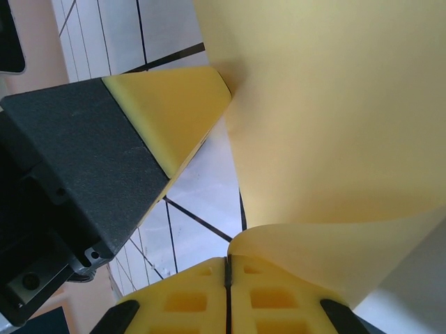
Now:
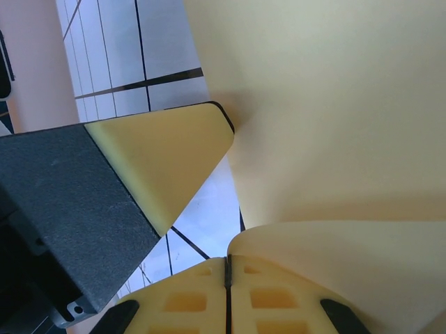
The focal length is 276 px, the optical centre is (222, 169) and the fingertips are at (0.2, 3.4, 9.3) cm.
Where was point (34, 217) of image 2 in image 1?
[57, 164]
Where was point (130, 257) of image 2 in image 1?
[142, 199]
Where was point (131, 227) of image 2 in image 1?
[143, 170]
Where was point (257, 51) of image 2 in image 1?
[252, 20]
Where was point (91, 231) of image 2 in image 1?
[108, 175]
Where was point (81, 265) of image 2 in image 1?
[99, 208]
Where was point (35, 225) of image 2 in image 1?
[58, 173]
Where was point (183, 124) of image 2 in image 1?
[187, 83]
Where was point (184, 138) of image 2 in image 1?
[188, 94]
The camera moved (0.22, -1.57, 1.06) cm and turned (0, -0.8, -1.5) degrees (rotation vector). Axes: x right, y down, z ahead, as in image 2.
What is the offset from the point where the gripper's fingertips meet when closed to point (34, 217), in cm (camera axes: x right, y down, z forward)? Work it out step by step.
Same point in image 1: (57, 164)
Lens distortion: small
Corrected for the turn = (57, 164) rotated by (0, 0.8, 1.5) degrees = (62, 160)
Parallax in y = 160 − 217 = -57 px
Pixels from centre = 160 − 169 = -9 px
Depth = (focal length × move down − pixels from centre × move ahead) ÷ parallax = (276 × (-1.57) − (-9) × 1.06) ÷ (-57) = (-433.32 − (-9.54)) ÷ (-57) = -423.78 ÷ (-57) = 7.4 cm
Right of the camera = (x − centre x) × depth ÷ focal length = (34 − 222) × 7.4 ÷ 276 = -5.0 cm
Down from the camera = (y − centre y) × depth ÷ focal length = (217 − 169) × 7.4 ÷ 276 = 1.3 cm
Offset = (right, down, depth) − fingertips = (-5.0, 1.3, 7.4) − (0.2, 3.4, 9.3) = (-5.2, -2.1, -1.9) cm
Would closing now pinch that exact spot? no
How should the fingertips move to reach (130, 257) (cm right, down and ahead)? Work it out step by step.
Same point in image 1: (142, 199)
Lens distortion: small
Corrected for the turn = (142, 199) rotated by (0, 0.8, 1.5) degrees = (145, 197)
Parallax in y = 197 − 257 = -60 px
Pixels from centre = 197 − 169 = 28 px
Depth = (focal length × move down − pixels from centre × move ahead) ÷ parallax = (276 × (-1.57) − 28 × 1.06) ÷ (-60) = (-433.32 − 29.68) ÷ (-60) = -463 ÷ (-60) = 7.7 cm
Right of the camera = (x − centre x) × depth ÷ focal length = (130 − 222) × 7.7 ÷ 276 = -2.6 cm
Down from the camera = (y − centre y) × depth ÷ focal length = (257 − 169) × 7.7 ÷ 276 = 2.5 cm
Offset = (right, down, depth) − fingertips = (-2.6, 2.5, 7.7) − (0.2, 3.4, 9.3) = (-2.8, -0.9, -1.6) cm
Would closing now pinch that exact spot? maybe
